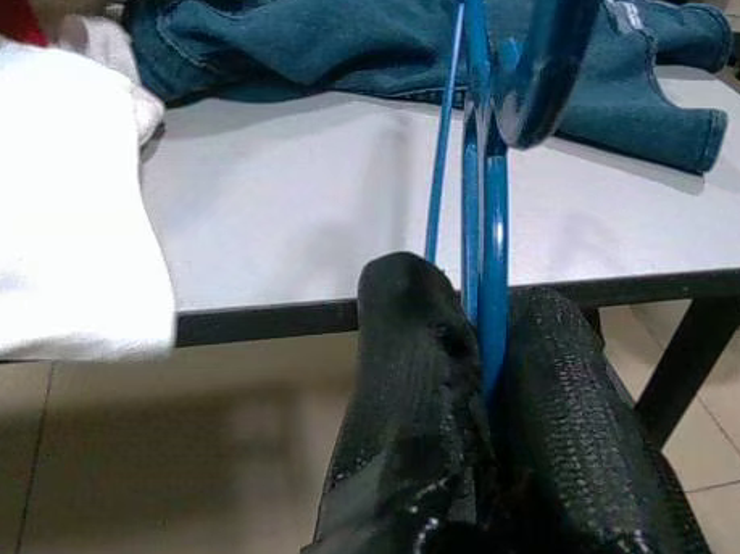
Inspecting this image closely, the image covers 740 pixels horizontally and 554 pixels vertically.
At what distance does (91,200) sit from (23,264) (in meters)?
0.044

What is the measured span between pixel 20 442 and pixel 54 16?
2.892ft

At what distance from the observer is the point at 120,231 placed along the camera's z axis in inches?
9.23

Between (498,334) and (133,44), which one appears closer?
(498,334)

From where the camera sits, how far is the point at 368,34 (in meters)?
0.341

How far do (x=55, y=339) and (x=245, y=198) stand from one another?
9.6cm

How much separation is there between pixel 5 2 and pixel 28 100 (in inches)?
1.76

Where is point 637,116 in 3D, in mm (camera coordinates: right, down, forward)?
(137, -82, 321)

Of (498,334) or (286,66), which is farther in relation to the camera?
(286,66)

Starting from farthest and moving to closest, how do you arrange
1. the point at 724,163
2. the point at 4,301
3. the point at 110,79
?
the point at 724,163, the point at 110,79, the point at 4,301

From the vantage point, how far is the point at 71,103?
25.1cm

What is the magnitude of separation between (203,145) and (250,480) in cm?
78.2

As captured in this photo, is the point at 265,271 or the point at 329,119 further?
the point at 329,119

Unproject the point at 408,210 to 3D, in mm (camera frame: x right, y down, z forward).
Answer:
(16, -28, 271)

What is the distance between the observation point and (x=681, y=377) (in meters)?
0.428

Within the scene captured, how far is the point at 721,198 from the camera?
311mm

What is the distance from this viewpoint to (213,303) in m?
0.217

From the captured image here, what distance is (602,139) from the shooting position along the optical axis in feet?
1.082

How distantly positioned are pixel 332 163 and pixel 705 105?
261 mm

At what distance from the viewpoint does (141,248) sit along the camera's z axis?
0.230 m

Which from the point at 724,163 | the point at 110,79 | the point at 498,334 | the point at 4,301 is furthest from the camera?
the point at 724,163

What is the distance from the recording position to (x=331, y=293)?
0.228m

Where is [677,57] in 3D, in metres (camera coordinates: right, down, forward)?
(0.223, -0.159, 0.449)
